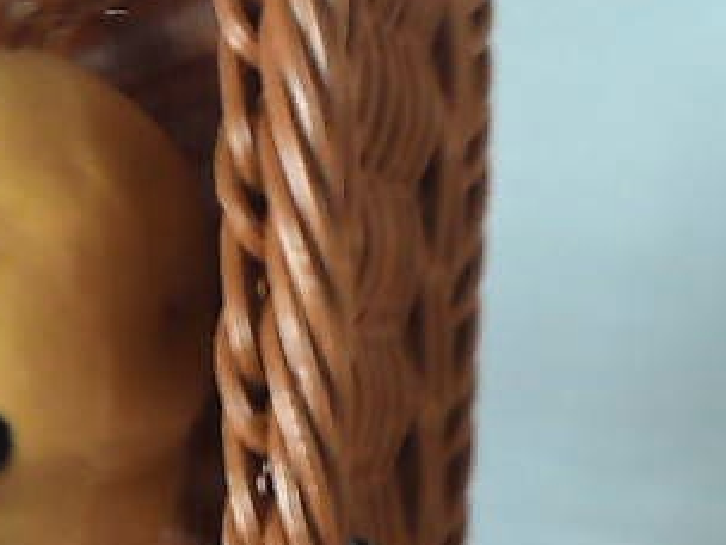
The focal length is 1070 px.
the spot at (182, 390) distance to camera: 19 centimetres
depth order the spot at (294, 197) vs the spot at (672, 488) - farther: The spot at (672, 488)
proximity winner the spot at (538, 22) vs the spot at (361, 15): The spot at (361, 15)
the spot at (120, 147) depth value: 18 centimetres
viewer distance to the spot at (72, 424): 17 centimetres
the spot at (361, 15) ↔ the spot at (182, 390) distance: 9 centimetres
